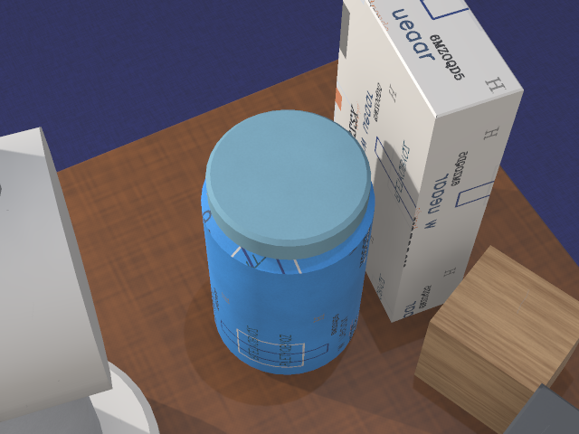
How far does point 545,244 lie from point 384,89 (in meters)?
0.183

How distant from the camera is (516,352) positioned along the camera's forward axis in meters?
0.462

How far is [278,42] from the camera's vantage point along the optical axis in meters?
1.777

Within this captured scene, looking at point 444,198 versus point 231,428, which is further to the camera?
point 231,428

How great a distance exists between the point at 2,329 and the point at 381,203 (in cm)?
23.9

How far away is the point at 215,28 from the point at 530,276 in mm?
1382

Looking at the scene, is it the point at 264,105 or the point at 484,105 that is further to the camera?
the point at 264,105

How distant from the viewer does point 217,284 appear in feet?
1.546

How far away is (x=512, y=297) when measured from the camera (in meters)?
0.478

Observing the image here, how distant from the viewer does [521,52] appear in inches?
69.69

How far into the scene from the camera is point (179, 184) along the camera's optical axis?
0.585m

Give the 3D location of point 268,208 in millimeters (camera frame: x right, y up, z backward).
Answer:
(-9, 4, -419)

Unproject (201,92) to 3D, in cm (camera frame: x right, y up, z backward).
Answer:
(-15.0, 21.2, -171.6)

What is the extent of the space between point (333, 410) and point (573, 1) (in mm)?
1497

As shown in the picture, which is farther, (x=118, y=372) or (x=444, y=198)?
(x=118, y=372)

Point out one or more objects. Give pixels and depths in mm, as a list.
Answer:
- box [423,137]: 406 mm

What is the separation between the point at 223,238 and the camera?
43.2 cm

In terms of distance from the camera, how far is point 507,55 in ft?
5.796
